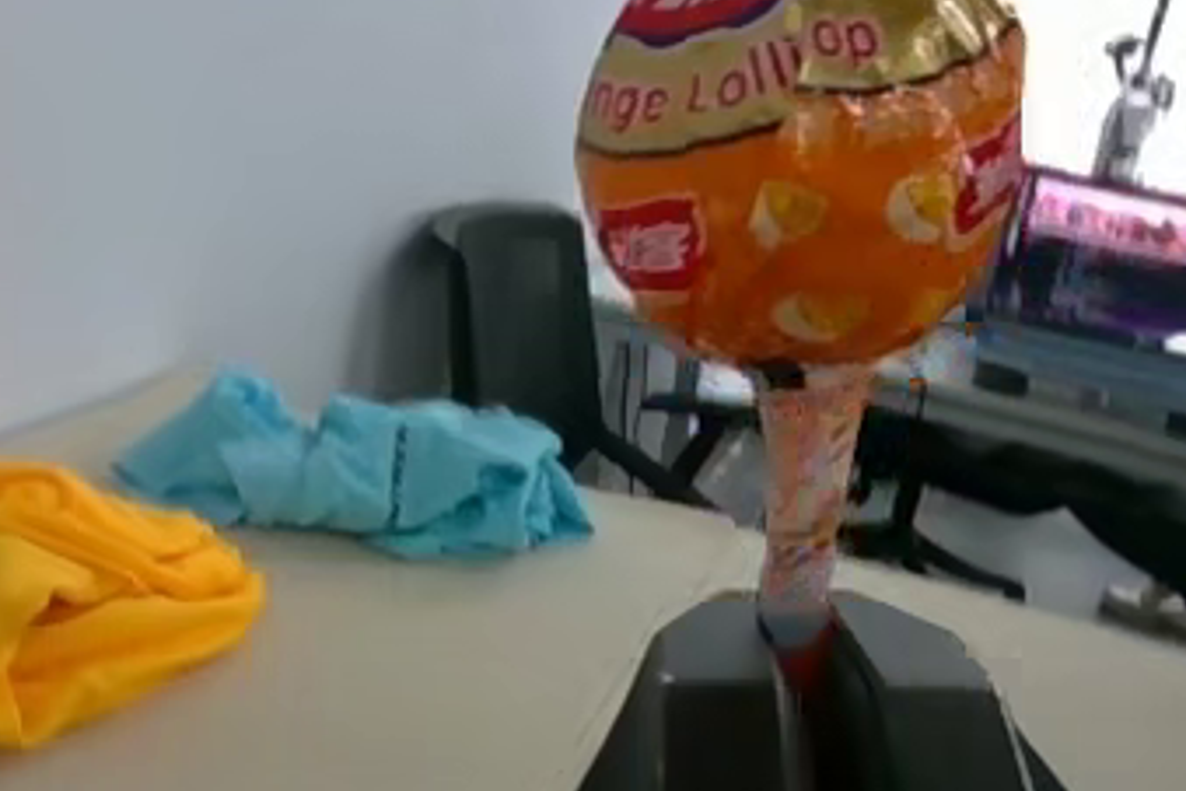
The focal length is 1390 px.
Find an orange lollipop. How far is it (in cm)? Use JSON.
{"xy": [799, 138], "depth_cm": 9.1}
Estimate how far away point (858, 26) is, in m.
0.094
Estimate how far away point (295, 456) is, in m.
0.766
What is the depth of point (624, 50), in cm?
10.0
